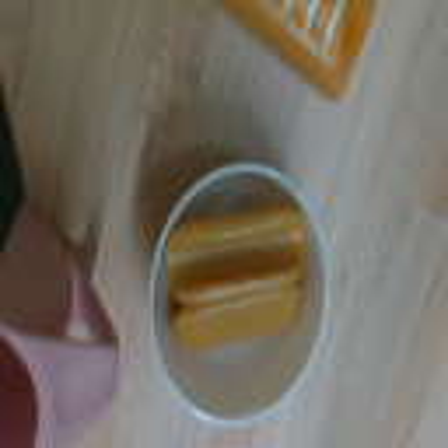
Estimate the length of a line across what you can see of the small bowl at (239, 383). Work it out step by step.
Real size: about 9.2 cm
Edges: (152, 295), (327, 295)
Size in the image = 327 - 152 = 175 px
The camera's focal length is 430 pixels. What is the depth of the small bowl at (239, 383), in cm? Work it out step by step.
Distance = focal length * real size / size in the image = 430 * 9.2 / 175 = 22.6 cm
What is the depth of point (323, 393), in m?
0.283
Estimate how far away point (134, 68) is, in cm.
23.0
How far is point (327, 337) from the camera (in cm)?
27.6
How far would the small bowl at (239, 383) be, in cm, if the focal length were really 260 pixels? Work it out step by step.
Distance = focal length * real size / size in the image = 260 * 9.2 / 175 = 13.7 cm
